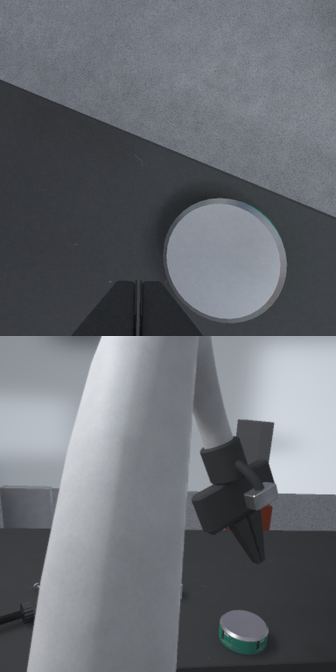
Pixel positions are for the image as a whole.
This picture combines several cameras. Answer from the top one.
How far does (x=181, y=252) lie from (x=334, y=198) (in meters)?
0.954

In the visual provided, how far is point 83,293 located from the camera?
294 millimetres

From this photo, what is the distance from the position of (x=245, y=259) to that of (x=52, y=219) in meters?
0.187

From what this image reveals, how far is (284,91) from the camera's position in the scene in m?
1.126

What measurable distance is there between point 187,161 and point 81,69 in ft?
4.057

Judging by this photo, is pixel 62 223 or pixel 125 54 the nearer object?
pixel 62 223

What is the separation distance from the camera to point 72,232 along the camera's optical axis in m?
0.304

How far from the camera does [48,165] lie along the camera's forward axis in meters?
0.320

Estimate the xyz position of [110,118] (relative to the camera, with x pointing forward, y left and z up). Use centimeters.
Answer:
(131.0, 23.4, 20.1)

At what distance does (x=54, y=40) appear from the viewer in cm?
143.7

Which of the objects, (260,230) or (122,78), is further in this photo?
(122,78)

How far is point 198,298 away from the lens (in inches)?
9.05

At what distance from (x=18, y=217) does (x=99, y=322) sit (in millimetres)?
276

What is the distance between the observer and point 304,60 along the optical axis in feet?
3.668

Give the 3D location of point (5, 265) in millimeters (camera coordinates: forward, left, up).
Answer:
(323, 165, -99)

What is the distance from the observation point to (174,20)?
1274 millimetres

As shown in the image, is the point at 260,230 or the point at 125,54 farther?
the point at 125,54
